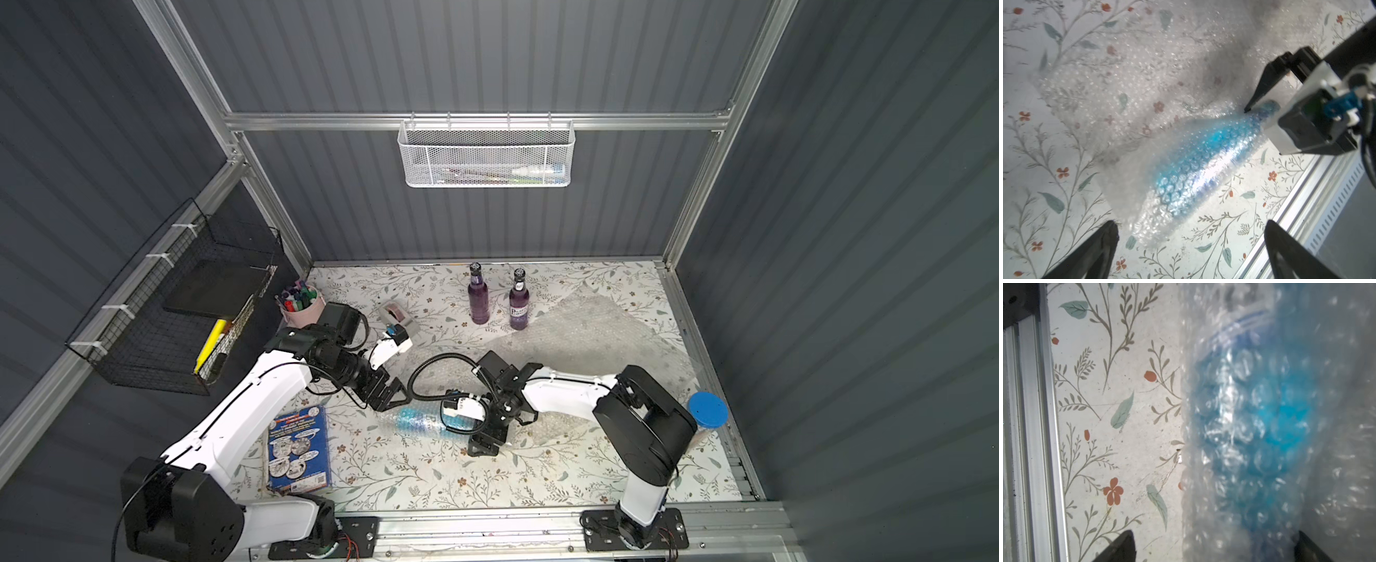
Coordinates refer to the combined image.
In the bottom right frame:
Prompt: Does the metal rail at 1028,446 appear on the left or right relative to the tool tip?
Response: Left.

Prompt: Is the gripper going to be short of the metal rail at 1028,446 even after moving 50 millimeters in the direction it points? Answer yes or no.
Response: Yes.

